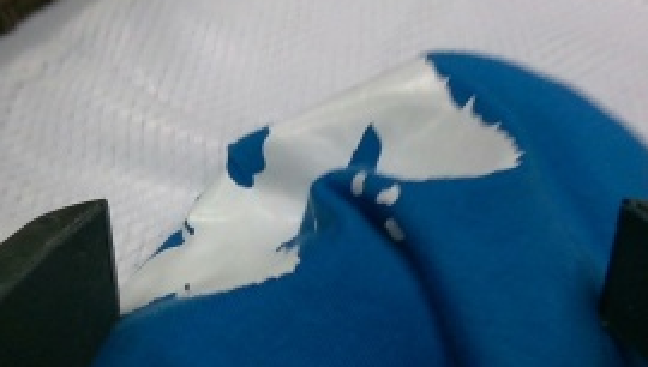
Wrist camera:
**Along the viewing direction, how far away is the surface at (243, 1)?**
259 mm

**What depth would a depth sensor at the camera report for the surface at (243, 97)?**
219 mm

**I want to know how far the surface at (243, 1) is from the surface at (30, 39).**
101 mm

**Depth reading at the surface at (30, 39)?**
236 mm

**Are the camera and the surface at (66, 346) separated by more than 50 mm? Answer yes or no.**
yes

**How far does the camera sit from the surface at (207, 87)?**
220 mm

